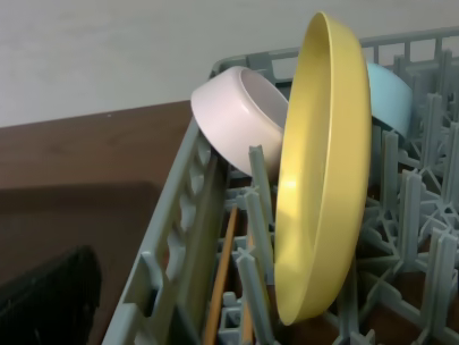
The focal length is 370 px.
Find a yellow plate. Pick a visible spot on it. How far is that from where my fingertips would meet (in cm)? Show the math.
Where the fingertips would meet: pixel (273, 274), depth ≈ 9.5 cm
Yellow plate: pixel (337, 182), depth ≈ 14.5 cm
Ahead = object depth − fingertip depth = 14.5 − 9.5 = 5.0 cm
Right of the fingertips ≈ 2.5 cm
Down from the fingertips ≈ -1.8 cm
Total distance = √(ahead² + right² + down²) = √(5.0² + 2.5² + (-1.8)²) = 5.9 cm
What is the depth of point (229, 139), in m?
0.317
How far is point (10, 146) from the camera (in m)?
0.567
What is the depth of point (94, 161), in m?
0.492
